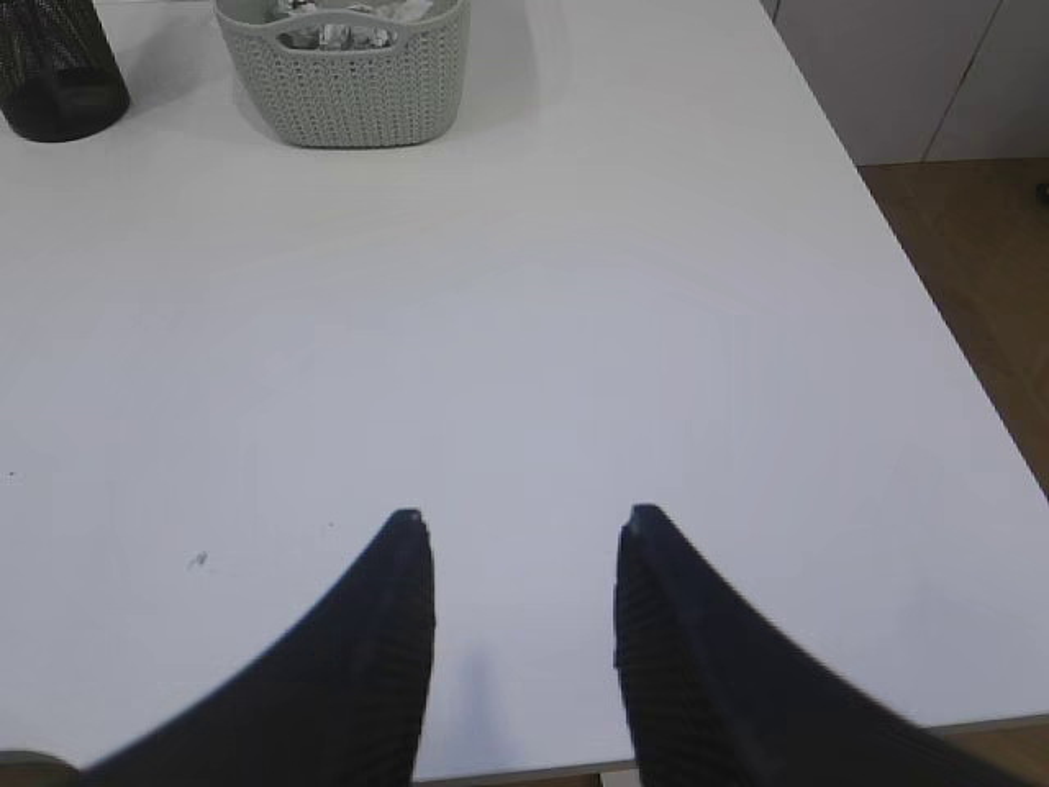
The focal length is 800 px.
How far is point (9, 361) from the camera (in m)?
0.422
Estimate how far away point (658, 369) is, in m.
0.424
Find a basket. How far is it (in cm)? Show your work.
Pixel: (346, 68)
Edge pixels: (238, 74), (463, 74)
Size in the image = 463 - 238 = 225 px
Real size ≈ 13.7 cm
Depth = focal length * real size / size in the image = 800 * 13.7 / 225 = 48.7 cm
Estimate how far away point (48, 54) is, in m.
0.495
